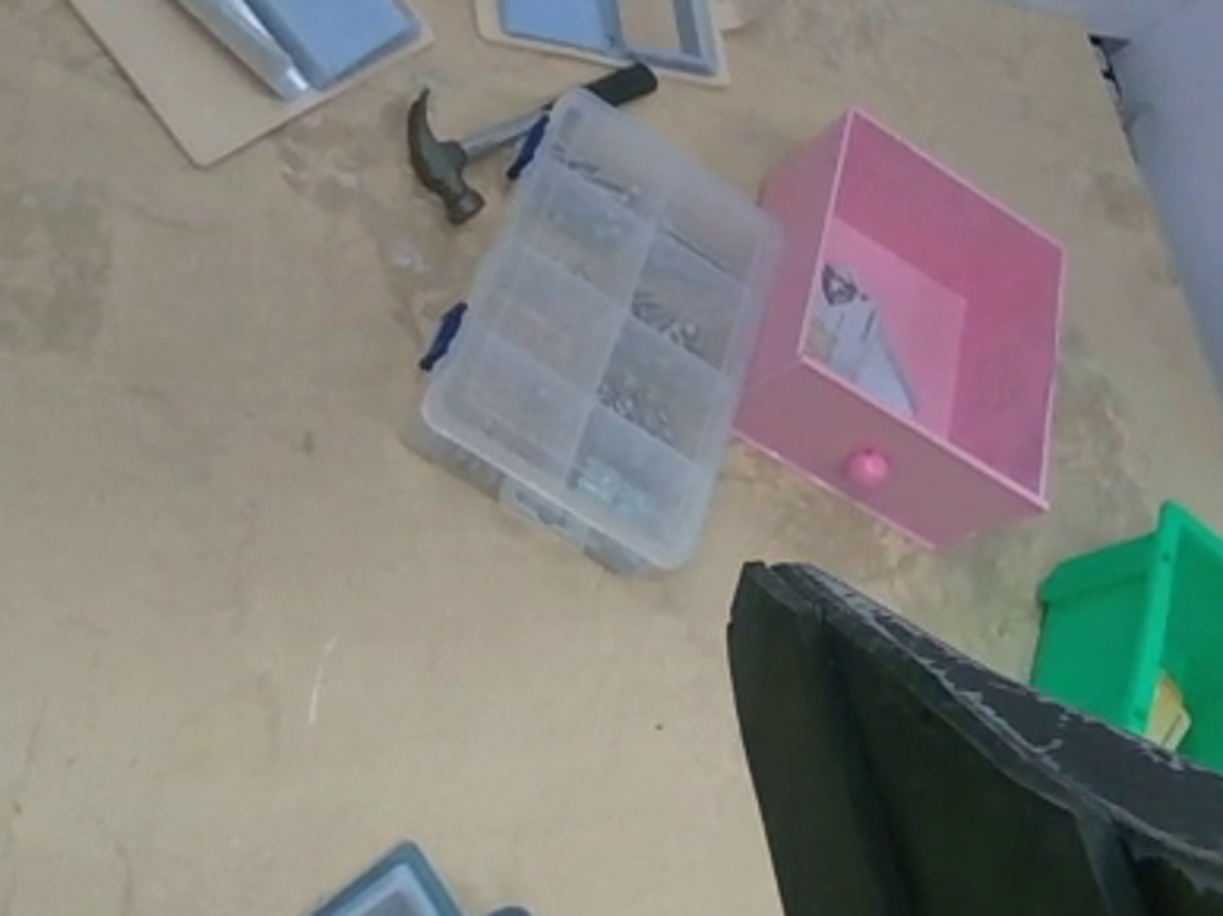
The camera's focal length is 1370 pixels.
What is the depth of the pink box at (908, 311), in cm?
72.1
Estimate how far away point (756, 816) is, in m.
0.599
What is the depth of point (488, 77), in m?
0.697
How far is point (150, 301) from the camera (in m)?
0.569
